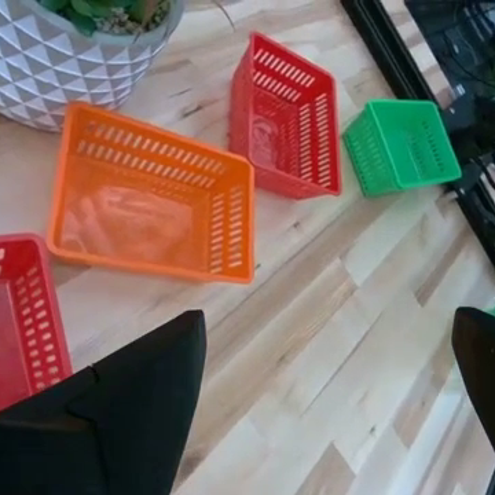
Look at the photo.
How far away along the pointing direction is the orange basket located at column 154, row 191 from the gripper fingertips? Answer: Estimated 11.5 inches.
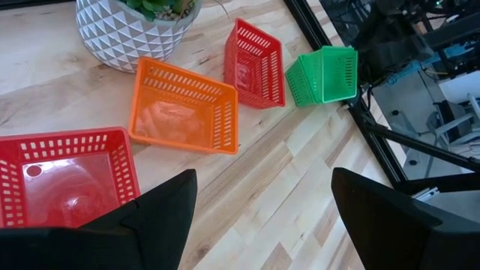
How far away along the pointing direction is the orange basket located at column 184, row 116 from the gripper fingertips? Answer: Estimated 11.2 inches.
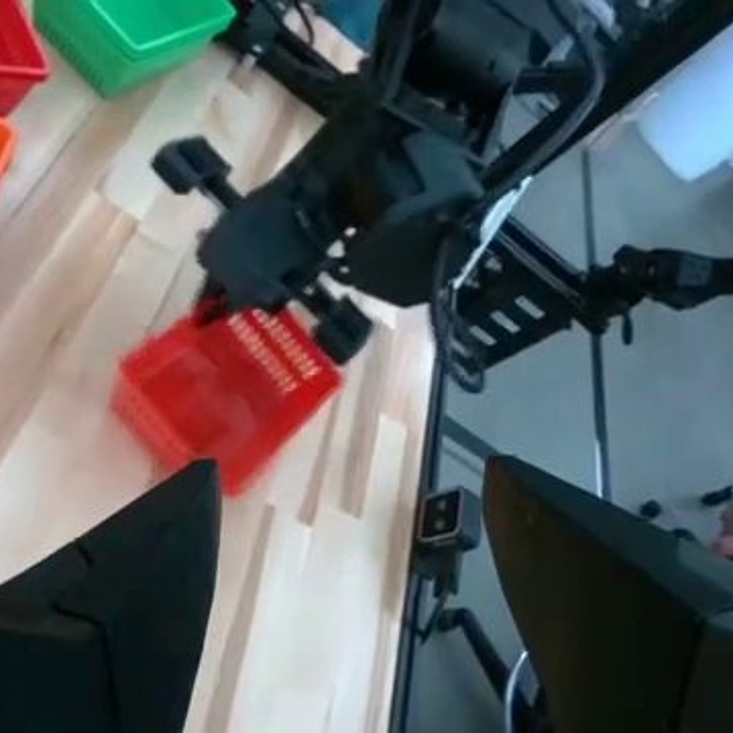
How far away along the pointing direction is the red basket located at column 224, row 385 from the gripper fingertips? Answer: Estimated 14.9 inches.
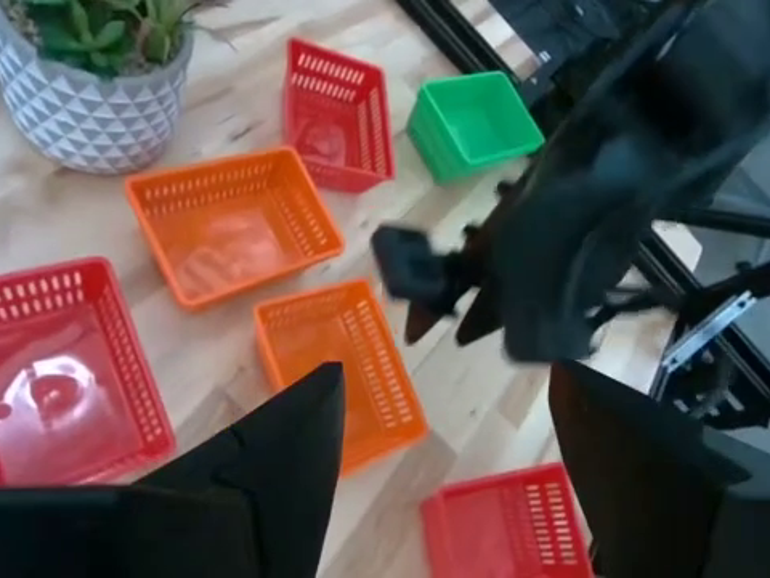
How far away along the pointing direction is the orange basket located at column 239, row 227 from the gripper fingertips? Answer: Estimated 15.6 inches.
